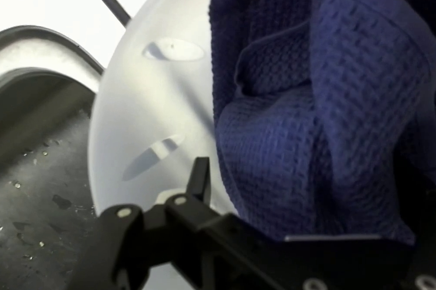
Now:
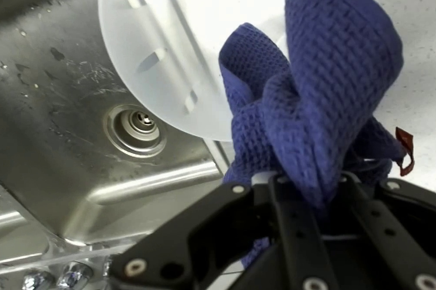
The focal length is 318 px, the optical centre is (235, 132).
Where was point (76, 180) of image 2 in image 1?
out of view
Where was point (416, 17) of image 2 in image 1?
out of view
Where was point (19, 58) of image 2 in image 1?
[17, 215]
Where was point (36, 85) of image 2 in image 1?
[41, 243]
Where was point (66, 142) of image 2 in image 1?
out of view
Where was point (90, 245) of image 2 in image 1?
out of view
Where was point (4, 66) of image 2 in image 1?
out of view
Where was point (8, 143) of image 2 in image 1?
out of view
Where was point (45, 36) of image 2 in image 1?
[45, 183]
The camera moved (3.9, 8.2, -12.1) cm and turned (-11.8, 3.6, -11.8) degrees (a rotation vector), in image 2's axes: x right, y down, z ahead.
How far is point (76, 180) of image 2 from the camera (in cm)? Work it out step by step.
Match in image 1: out of view, so can't triangulate
Depth by eye ≈ 63.4 cm
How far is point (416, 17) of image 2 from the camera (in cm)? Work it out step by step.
Match in image 1: out of view, so can't triangulate
Depth by eye ≈ 30.1 cm
